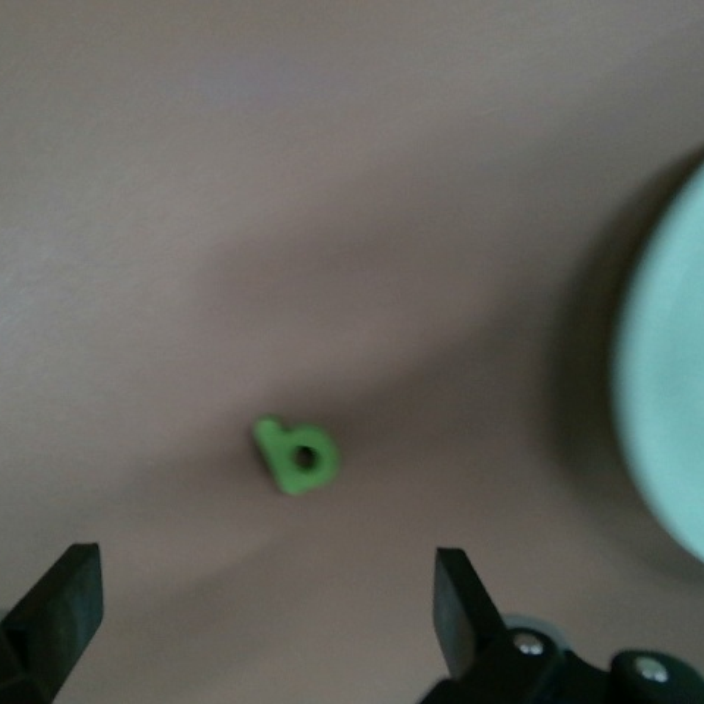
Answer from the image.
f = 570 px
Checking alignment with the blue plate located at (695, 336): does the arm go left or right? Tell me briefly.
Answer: right
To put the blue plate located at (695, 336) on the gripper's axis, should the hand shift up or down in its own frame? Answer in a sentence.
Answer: You'd move up.
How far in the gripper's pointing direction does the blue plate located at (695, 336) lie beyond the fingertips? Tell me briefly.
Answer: Approx. 2.3 in.
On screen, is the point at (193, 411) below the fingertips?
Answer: No.
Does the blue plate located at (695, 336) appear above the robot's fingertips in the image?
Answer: Yes.
